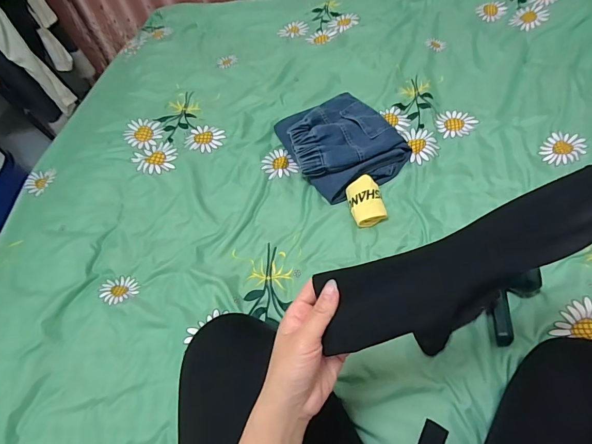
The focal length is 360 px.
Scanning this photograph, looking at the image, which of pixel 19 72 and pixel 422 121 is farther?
pixel 19 72

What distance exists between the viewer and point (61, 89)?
5.304 ft

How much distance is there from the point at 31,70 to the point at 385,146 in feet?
4.880

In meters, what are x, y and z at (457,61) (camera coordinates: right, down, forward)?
(0.422, -0.417, 0.901)

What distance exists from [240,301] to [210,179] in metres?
0.289

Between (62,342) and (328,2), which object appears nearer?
(62,342)

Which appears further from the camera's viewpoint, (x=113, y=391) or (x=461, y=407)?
(x=113, y=391)

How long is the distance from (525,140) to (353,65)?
18.37 inches

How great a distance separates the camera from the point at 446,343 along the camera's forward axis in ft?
1.740

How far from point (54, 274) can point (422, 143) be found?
74.7cm

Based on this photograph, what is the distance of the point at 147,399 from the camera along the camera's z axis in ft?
1.788

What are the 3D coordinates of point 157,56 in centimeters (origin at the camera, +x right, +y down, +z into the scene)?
(-39.9, -48.4, 109.9)

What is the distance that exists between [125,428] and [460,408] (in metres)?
0.463

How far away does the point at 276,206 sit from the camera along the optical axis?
719 mm

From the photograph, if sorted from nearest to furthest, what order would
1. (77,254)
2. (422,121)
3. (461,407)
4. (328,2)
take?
(461,407) < (77,254) < (422,121) < (328,2)

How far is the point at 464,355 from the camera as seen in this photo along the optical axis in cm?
51.4

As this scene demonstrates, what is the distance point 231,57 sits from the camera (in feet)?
3.456

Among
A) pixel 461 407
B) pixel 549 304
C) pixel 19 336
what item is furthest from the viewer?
pixel 19 336

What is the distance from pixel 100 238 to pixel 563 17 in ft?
4.080

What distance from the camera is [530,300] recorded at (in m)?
0.550

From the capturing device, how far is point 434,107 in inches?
31.55

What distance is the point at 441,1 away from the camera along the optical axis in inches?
42.15

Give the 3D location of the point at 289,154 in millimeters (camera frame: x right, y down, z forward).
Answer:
(-12, -149, 800)
